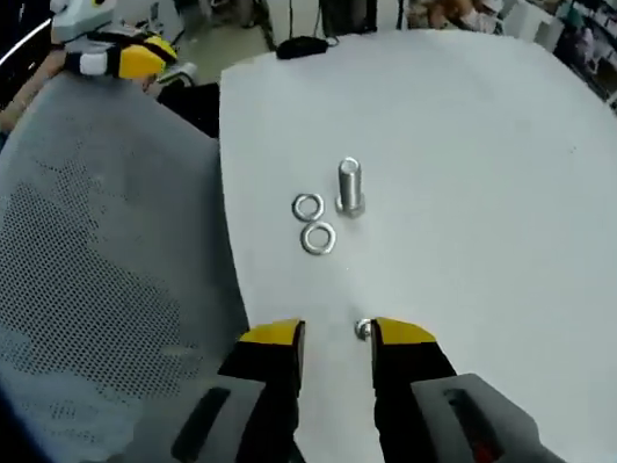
the silver washer at (313, 250) depth from viewpoint: 24.7 centimetres
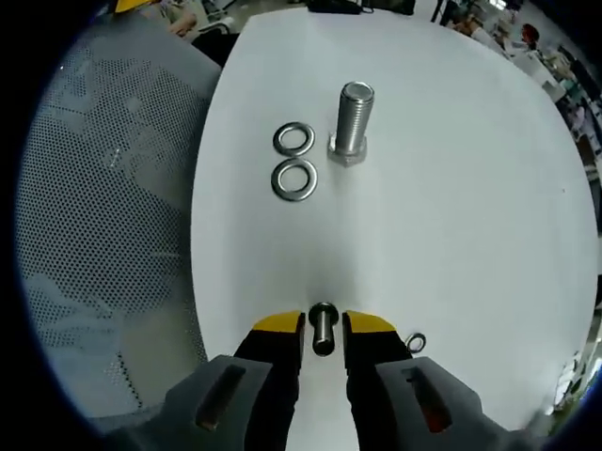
the small washer at (299, 194) depth from viewpoint: 15.1 centimetres
